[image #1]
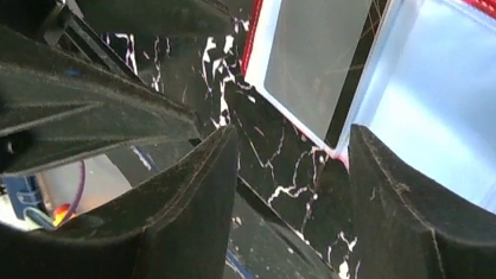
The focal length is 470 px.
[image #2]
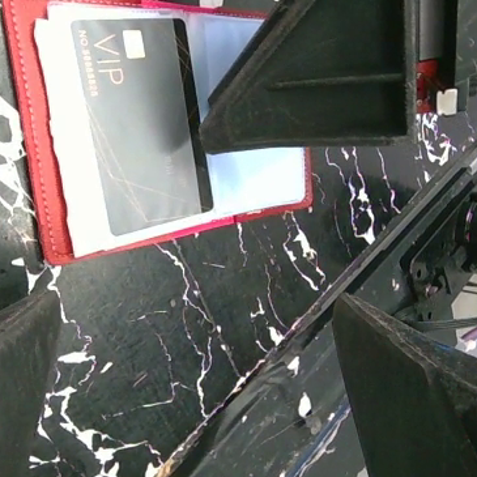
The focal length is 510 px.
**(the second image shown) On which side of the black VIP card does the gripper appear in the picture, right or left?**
right

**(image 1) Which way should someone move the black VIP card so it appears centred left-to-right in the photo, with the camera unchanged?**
left

